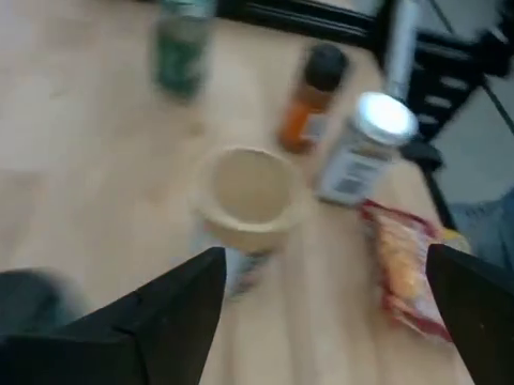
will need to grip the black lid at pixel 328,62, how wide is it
0.034 m

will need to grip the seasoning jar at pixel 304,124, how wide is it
0.035 m

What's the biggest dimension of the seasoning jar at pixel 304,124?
0.108 m

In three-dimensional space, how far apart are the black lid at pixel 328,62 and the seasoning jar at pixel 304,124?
0.061 m

